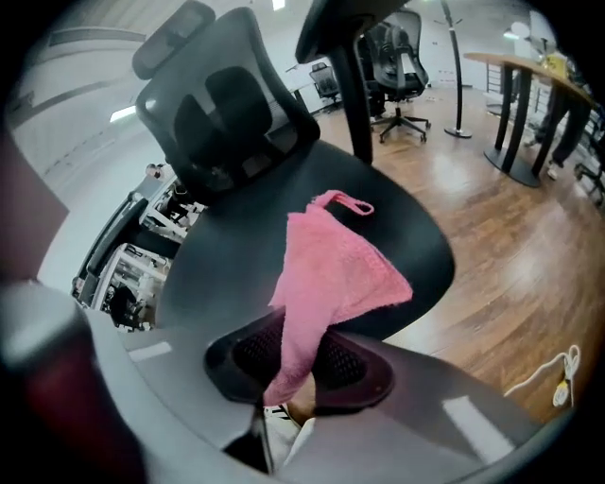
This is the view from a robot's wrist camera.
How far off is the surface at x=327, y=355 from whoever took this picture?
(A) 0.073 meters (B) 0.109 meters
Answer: A
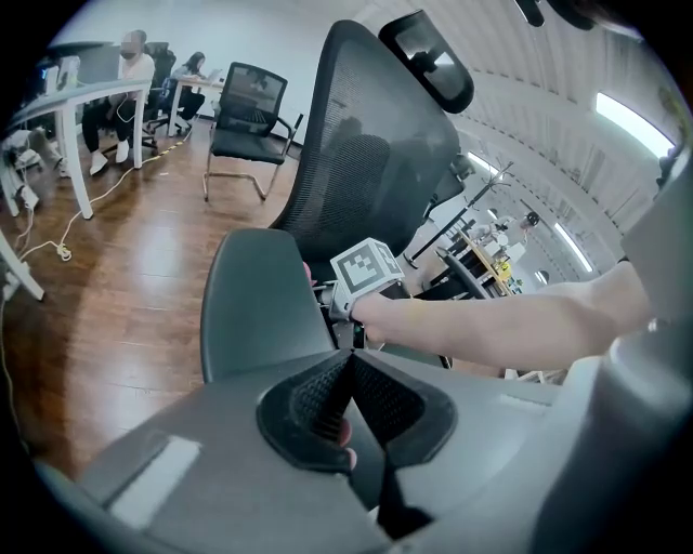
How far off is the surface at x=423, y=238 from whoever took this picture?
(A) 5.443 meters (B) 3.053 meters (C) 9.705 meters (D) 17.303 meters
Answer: B
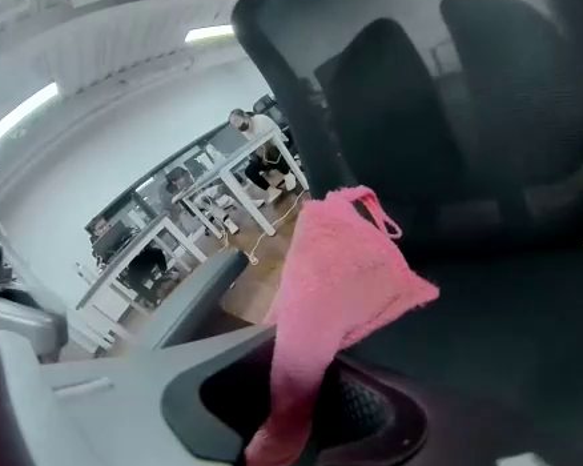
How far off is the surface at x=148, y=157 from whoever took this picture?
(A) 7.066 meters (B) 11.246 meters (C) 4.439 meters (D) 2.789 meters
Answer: D
